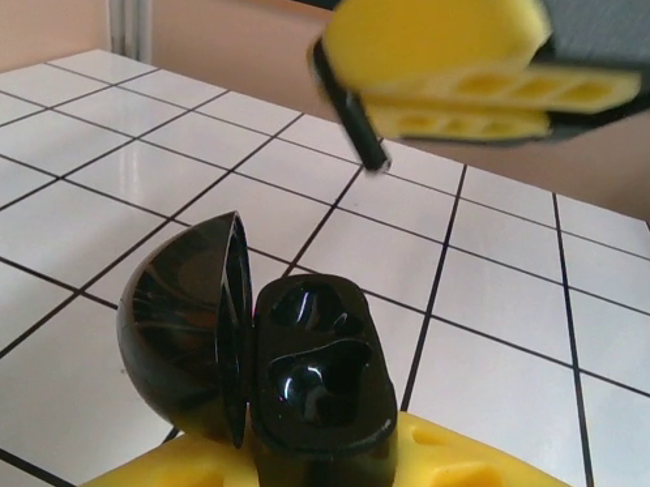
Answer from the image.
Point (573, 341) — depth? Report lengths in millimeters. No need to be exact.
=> 362 mm.
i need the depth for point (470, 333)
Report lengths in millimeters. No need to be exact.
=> 345 mm.
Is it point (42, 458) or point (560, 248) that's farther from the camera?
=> Point (560, 248).
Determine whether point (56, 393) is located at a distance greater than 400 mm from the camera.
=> No.
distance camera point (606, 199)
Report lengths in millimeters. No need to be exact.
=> 627 mm.
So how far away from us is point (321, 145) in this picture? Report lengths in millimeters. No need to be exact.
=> 558 mm.
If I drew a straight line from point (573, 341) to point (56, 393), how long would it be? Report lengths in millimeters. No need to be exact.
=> 326 mm.
